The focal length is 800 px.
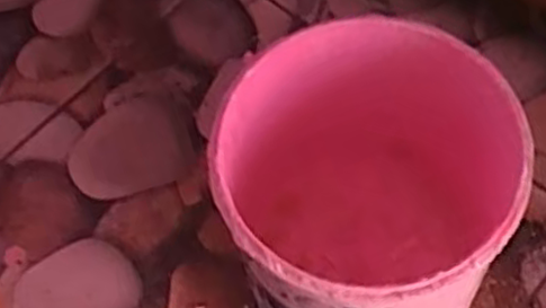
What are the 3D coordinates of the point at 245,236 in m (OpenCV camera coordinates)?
(-0.015, 0.045, 0.432)

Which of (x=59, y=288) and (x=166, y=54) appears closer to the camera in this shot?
(x=59, y=288)

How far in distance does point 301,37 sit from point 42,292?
0.301 meters

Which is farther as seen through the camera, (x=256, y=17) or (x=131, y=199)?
(x=256, y=17)

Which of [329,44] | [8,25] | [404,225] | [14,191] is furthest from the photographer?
[8,25]

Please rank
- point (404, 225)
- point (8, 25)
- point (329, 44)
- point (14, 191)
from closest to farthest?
1. point (329, 44)
2. point (404, 225)
3. point (14, 191)
4. point (8, 25)

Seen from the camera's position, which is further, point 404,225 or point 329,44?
point 404,225

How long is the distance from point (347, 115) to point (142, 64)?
229 millimetres

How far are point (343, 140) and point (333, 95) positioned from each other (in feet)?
0.187

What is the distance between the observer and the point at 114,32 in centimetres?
74.4

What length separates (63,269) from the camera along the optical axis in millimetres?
638

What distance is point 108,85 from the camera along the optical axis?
71.4cm

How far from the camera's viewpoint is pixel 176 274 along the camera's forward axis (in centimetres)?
62.0

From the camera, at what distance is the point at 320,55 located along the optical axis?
0.510 metres

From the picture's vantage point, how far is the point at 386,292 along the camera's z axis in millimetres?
410

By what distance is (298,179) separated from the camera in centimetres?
62.5

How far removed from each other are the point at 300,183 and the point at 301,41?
0.532 feet

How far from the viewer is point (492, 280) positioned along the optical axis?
59.0 cm

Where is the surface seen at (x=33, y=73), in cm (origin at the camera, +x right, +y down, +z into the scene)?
(-21.8, -7.2, 73.2)

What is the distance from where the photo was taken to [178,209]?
0.645 metres

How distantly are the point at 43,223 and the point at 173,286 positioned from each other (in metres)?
0.127

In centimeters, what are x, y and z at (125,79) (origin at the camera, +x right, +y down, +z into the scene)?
(-13.1, -6.6, 71.5)

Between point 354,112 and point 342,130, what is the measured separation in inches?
0.95
